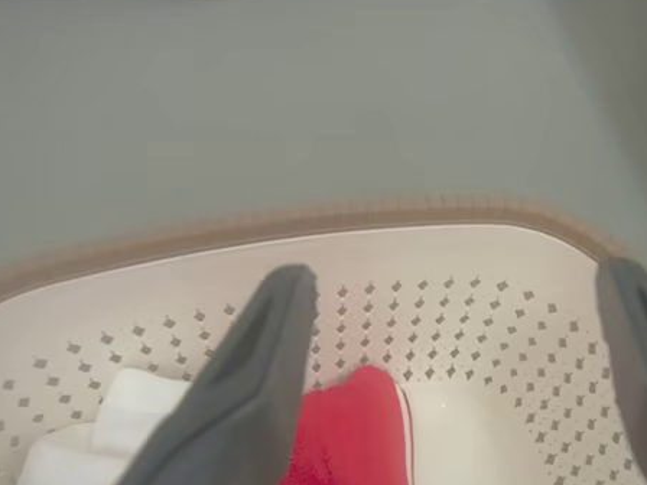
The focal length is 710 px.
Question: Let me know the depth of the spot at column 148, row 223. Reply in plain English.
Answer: The camera sees the spot at column 148, row 223 at a depth of 49.1 centimeters.

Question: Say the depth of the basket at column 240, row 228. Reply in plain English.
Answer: The basket at column 240, row 228 is at a depth of 29.4 centimeters.

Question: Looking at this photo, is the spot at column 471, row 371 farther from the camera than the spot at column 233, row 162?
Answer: No

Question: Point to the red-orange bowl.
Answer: There isn't a red-orange bowl in this view.

